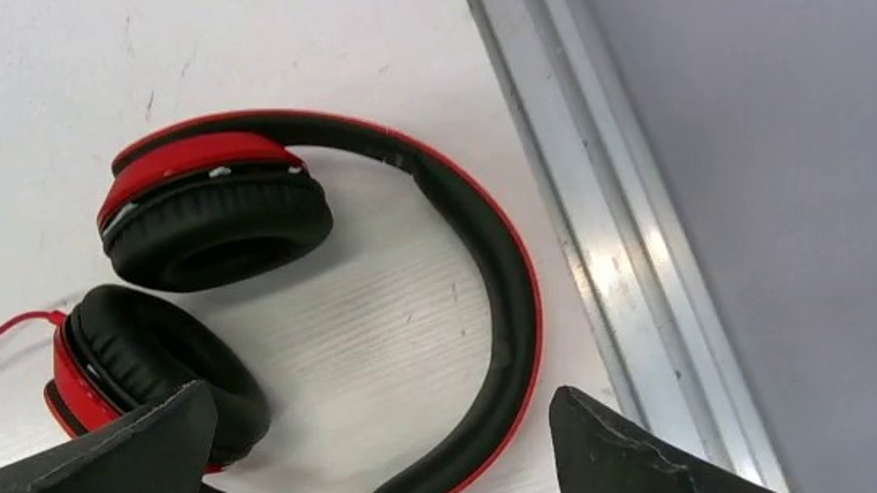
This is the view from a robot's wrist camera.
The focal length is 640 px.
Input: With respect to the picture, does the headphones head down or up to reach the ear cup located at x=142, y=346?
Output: Down.
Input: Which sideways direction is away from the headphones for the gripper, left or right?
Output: Right.
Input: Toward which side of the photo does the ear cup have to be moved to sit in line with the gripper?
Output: Right.
